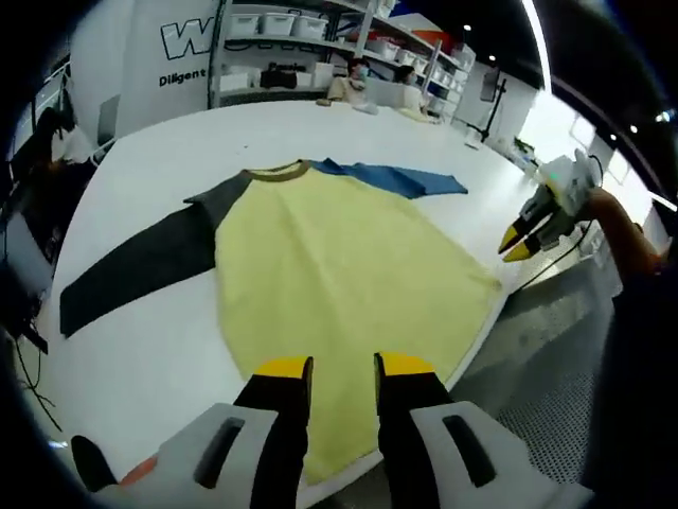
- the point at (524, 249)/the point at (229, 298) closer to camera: the point at (229, 298)
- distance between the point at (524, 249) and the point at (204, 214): 46.1 cm
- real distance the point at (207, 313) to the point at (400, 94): 190.8 cm
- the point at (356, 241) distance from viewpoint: 30.8 cm
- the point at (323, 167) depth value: 42.9 cm
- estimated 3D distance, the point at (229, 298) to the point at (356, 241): 18.0 cm
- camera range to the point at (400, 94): 142.8 cm
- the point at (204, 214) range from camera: 27.5 cm
